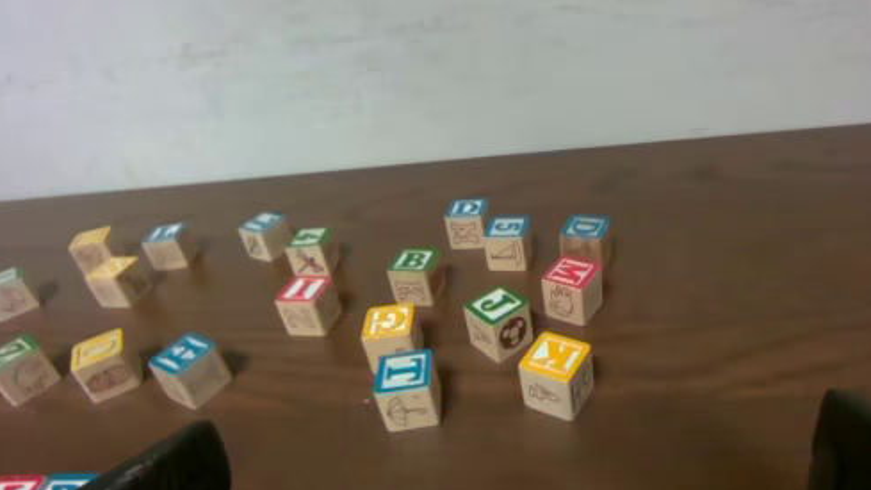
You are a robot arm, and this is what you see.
| lateral move to align with the green block near 24,344 | Left 32.6 cm |
| the yellow block near 554,357 fingertip range | 21.4 cm |
| gripper advance to level with the green block near 24,344 | 25.0 cm |
